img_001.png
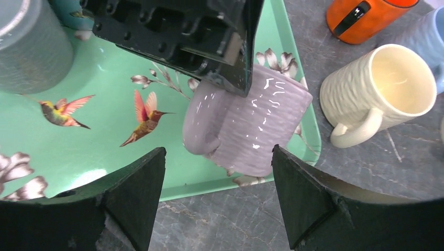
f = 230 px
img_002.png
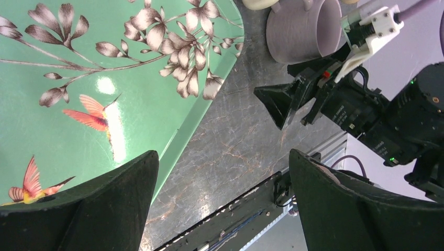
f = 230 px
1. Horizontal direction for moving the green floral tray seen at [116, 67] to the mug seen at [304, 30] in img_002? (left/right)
right
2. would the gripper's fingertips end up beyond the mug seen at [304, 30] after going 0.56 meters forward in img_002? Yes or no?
yes
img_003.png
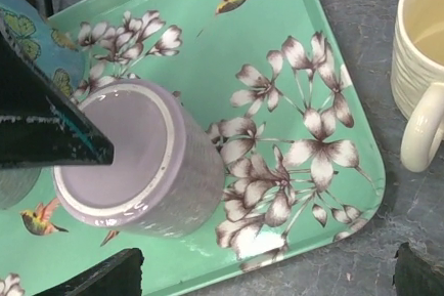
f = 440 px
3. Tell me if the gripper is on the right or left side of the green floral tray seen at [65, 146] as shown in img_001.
right
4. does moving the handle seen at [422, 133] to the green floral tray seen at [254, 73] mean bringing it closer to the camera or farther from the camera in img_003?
farther
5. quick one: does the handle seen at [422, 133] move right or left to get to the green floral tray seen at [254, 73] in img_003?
left
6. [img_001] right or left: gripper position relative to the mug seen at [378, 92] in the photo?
left
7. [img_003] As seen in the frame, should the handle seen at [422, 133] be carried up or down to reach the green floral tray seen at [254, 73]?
up
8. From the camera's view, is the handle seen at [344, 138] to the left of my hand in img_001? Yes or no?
no
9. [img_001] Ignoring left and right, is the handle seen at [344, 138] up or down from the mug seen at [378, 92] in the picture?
down
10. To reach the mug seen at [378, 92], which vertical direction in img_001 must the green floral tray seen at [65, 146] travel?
up
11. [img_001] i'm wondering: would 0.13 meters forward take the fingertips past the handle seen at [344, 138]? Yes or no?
yes
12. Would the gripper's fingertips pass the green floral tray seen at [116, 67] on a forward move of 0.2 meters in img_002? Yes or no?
yes
